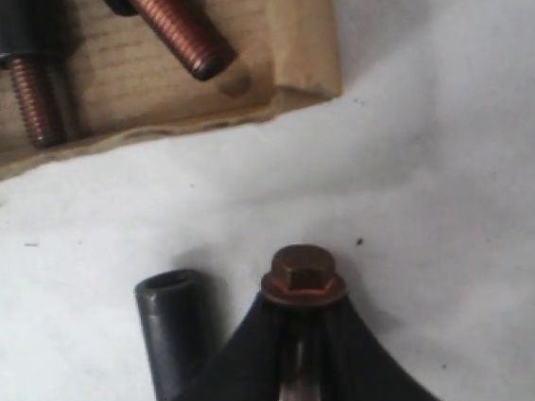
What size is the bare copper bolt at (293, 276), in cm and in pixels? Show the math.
Real span: about 1.9 cm
Edge pixels: (264, 276), (339, 276)
Span in the image = 339 - 264 = 75 px
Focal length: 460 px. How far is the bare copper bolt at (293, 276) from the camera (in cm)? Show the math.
Depth = focal length * real span / span in the image = 460 * 1.9 / 75 = 11.7 cm
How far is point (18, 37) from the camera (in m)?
0.12
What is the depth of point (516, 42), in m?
0.10
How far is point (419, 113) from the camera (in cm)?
10.7
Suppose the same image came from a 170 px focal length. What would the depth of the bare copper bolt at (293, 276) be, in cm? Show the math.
Depth = focal length * real span / span in the image = 170 * 1.9 / 75 = 4.3 cm
